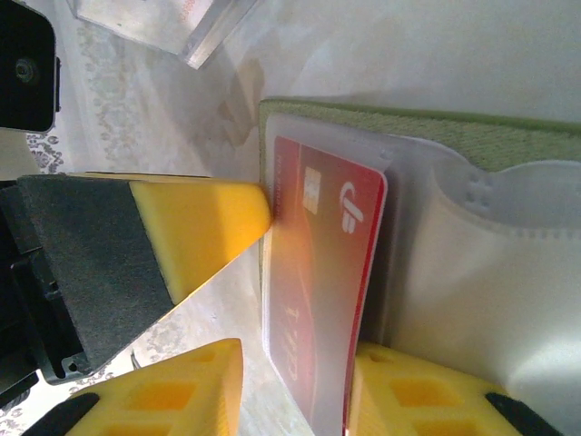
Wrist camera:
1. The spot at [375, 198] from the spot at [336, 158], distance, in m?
approx 0.016 m
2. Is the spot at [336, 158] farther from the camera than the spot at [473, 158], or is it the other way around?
The spot at [336, 158] is farther.
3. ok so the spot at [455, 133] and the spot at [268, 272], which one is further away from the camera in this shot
The spot at [268, 272] sits farther back.
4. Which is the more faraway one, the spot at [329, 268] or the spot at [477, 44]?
The spot at [329, 268] is the farther one.
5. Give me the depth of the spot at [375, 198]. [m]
Roughly 0.071 m.
